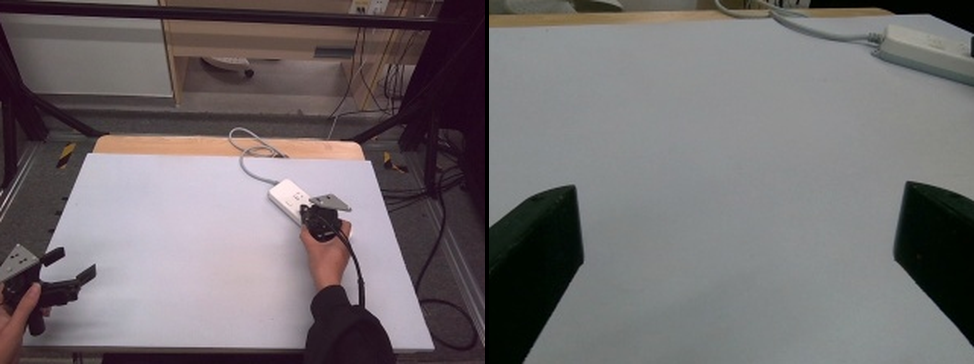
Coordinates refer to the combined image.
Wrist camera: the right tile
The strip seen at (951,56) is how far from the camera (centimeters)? 44.7 cm
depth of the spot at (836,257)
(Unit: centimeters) 21.3 cm
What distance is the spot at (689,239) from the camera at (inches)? 7.9 in
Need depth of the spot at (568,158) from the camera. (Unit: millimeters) 229 mm
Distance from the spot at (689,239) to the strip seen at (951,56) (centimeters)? 42.2 cm
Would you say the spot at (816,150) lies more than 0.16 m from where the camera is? yes
